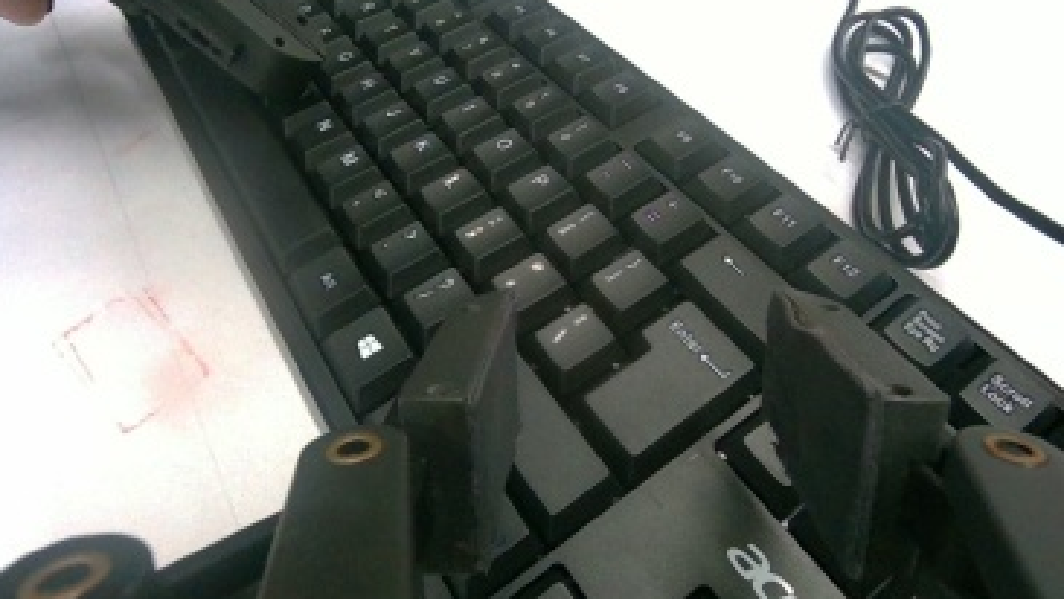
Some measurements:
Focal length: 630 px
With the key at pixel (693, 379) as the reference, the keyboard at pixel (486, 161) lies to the left in the picture.
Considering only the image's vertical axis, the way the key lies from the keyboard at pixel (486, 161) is down.
